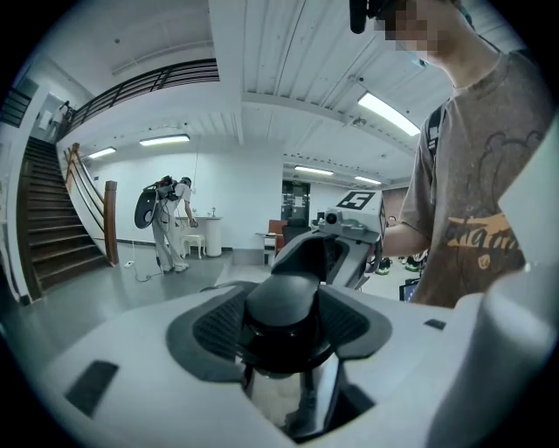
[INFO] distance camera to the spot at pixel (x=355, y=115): 1.6 m
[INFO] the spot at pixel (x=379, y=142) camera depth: 2.2 m
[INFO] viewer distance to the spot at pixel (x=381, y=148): 2.4 m
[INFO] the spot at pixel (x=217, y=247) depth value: 2.3 m
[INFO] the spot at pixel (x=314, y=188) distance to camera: 5.1 m
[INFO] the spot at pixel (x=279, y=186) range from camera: 2.9 m
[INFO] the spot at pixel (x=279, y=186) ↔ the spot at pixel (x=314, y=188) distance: 2.7 m
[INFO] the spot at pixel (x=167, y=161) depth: 2.3 m
